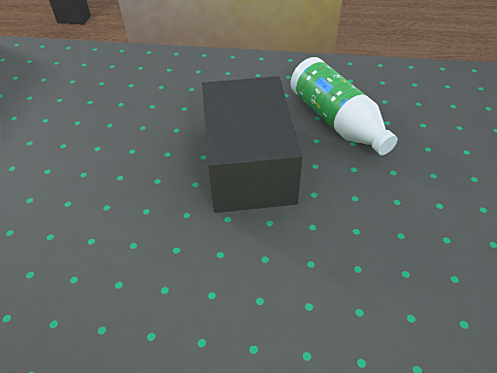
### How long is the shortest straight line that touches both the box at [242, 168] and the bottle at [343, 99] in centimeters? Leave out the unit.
5

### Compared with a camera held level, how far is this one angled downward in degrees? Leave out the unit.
48

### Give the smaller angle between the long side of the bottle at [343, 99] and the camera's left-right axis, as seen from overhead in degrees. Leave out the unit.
61

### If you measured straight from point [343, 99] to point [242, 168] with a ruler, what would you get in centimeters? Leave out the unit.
19

